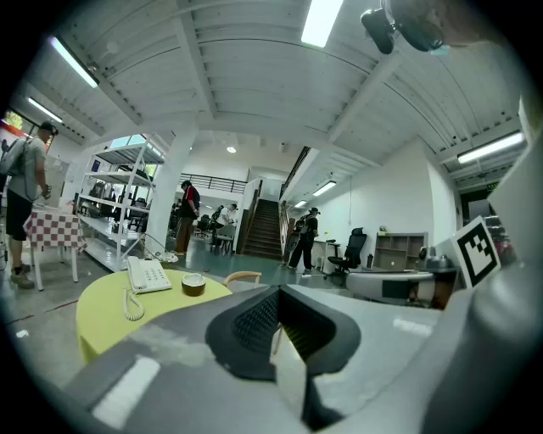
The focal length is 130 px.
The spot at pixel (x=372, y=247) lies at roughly 1920 millimetres from the camera.
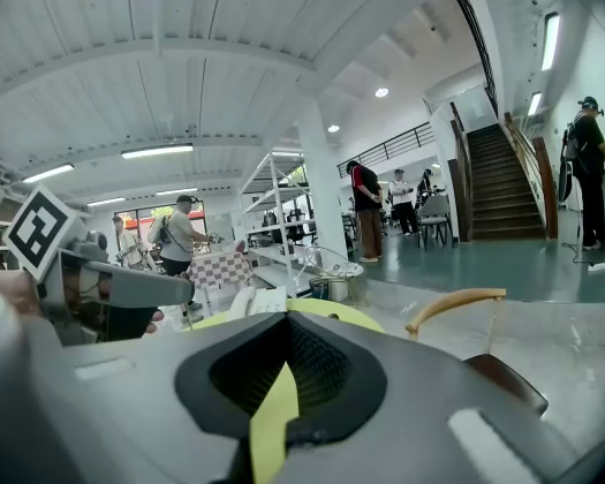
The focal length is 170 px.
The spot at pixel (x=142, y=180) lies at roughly 3300 millimetres from the camera.
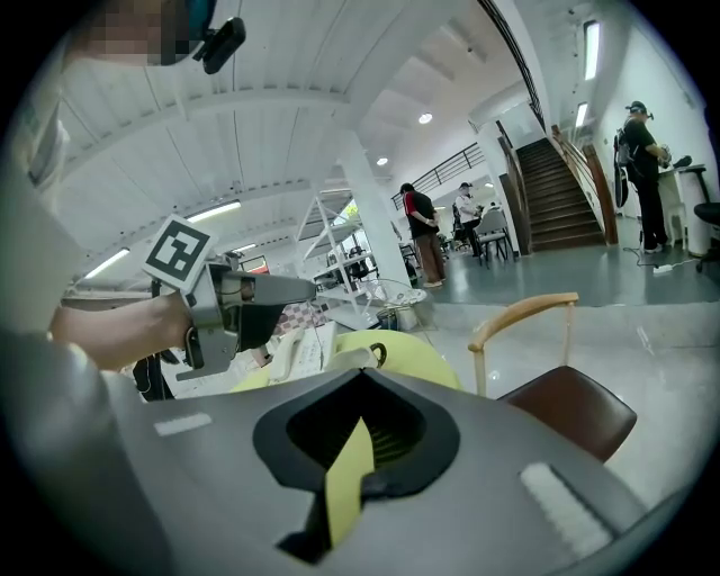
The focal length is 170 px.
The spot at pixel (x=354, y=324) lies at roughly 2268 millimetres from the camera.
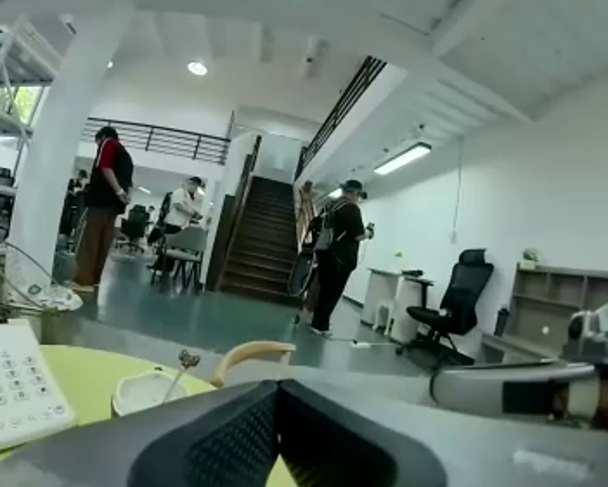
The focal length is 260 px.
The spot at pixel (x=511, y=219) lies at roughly 2037 millimetres from the camera.
